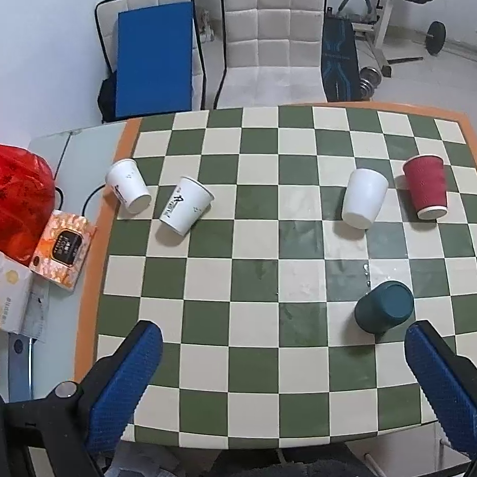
Need to know how long the plain white cup at (366, 188) is before moving on.
(a) 0.106 m (b) 0.215 m (c) 0.881 m (d) 0.436 m
a
I'm wondering whether the plain white cup at (366, 188) is less wide than 0.2 m.
(a) Yes (b) No
a
Give me the depth of the orange box at (57, 260).
(a) 0.216 m (b) 0.319 m (c) 0.690 m (d) 0.469 m
d
Could you estimate how far the plain white cup at (366, 188) is from the camera?
(a) 1.538 m (b) 0.313 m (c) 0.532 m (d) 0.904 m
c
